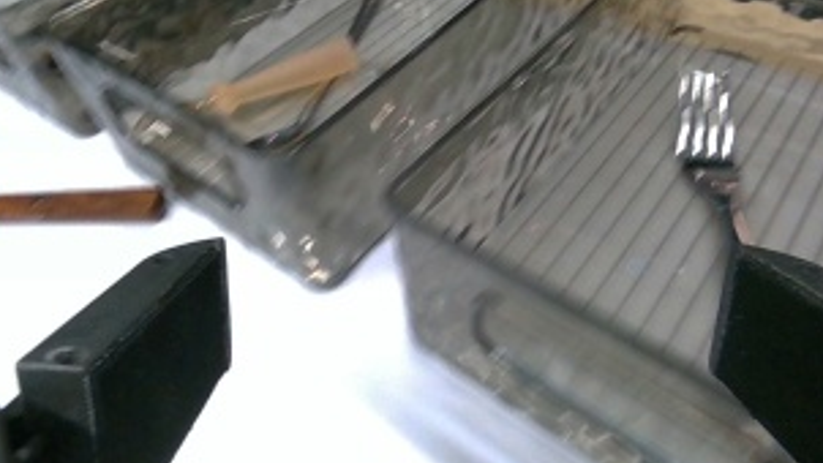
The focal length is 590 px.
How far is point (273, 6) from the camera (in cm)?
36.4
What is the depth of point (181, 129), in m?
0.22
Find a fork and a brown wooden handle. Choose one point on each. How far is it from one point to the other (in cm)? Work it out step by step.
Fork: pixel (707, 137), depth: about 27.6 cm
Brown wooden handle: pixel (115, 202), depth: about 27.0 cm
Gap in the image plane: about 27.5 cm
Depth gap = 27.6 - 27.0 = 0.6 cm
Total distance = sqrt(gap in the image plane^2 + depth gap^2) = sqrt(27.5^2 + 0.6^2) = 27.5 cm
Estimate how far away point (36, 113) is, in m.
0.34
